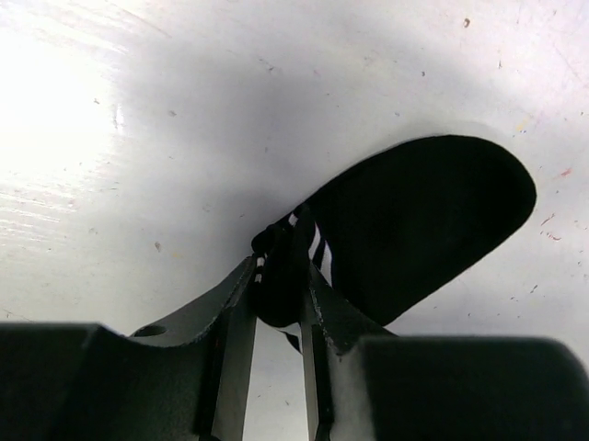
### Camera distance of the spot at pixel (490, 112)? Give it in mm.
That's 154 millimeters.

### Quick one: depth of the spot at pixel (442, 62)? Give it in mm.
Close to 136 millimeters.

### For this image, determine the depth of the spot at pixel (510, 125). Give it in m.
Looks like 0.160 meters.

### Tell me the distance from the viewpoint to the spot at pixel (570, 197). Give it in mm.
About 194 millimeters from the camera.

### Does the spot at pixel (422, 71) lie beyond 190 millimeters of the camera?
nope

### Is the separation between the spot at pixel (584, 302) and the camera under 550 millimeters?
yep

